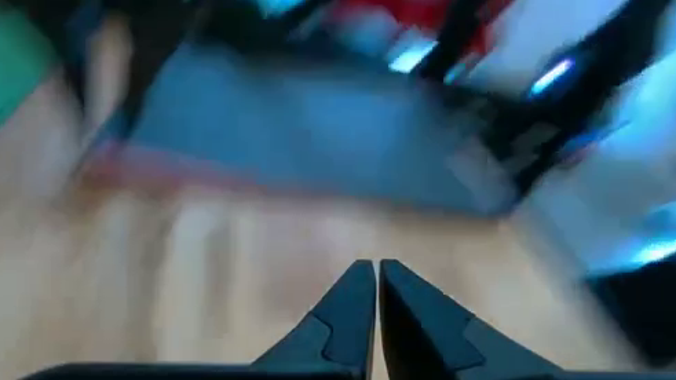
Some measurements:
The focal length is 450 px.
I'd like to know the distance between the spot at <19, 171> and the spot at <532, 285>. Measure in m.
0.385 metres

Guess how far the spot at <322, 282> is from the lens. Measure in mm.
288 millimetres

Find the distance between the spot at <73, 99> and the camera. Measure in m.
0.284 metres

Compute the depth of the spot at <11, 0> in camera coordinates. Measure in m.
0.193 metres

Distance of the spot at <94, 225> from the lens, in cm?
27.3 centimetres

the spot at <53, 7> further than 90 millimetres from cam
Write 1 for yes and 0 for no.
1

